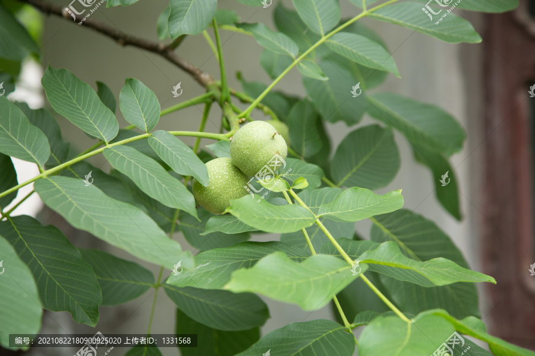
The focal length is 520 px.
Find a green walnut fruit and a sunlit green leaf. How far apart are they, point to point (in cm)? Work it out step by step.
Green walnut fruit: at (220, 186), depth ≈ 36.9 cm
Sunlit green leaf: at (230, 262), depth ≈ 32.6 cm
Offset across the image ≈ 4.9 cm
Depth offset = 36.9 - 32.6 = 4.3 cm
Total distance = √(offset across the image² + depth offset²) = √(4.9² + 4.3²) = 6.5 cm
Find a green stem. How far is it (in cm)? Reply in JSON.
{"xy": [350, 263], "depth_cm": 30.0}
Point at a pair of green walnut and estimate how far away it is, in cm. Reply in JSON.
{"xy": [239, 165], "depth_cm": 37.2}
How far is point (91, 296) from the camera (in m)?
0.350
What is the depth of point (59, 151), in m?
0.432
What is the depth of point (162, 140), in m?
0.359
